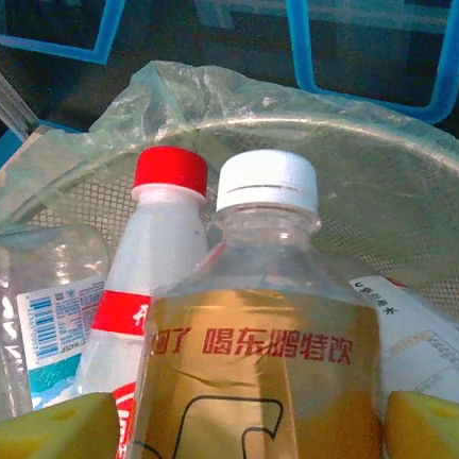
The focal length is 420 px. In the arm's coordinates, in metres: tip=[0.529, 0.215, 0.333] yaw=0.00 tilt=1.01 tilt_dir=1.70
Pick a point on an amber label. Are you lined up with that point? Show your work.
Amber label: at (259, 372)
Going straight down, the gripper lands at: (251, 413)
Offset right in the picture ≈ 0.005 m
Offset up in the picture ≈ 0.005 m
Picture right, in the arm's axes = (cos(yaw), sin(yaw)) = (cos(0.00), sin(0.00)) = (1.000, 0.000)
Picture up, in the arm's axes = (-sin(yaw), cos(yaw)) = (0.000, 1.000)
Move = offset right × picture right + offset up × picture up = 0.005 × (1.000, 0.000) + 0.005 × (0.000, 1.000) = (0.005, 0.005) m
New position = tip + move = (0.529, 0.215) + (0.005, 0.005) = (0.534, 0.220) m
Distance to move = √(0.005² + 0.005²) = 0.007 m
Lined up (within 0.02 m)? 0.007 < 0.02, so yes
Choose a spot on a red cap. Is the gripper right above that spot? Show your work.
Red cap: at (171, 170)
Going straight down, the gripper lands at: (251, 413)
Offset right in the picture ≈ -0.034 m
Offset up in the picture ≈ 0.094 m
Picture right, in the arm's axes = (cos(yaw), sin(yaw)) = (cos(0.00), sin(0.00)) = (1.000, 0.000)
Picture up, in the arm's axes = (-sin(yaw), cos(yaw)) = (0.000, 1.000)
Move = offset right × picture right + offset up × picture up = -0.034 × (1.000, 0.000) + 0.094 × (0.000, 1.000) = (-0.034, 0.094) m
New position = tip + move = (0.529, 0.215) + (-0.034, 0.094) = (0.495, 0.309) m
Distance to move = √((-0.034)² + 0.094²) = 0.100 m
Lined up (within 0.02 m)? 0.100 ≥ 0.02, so no
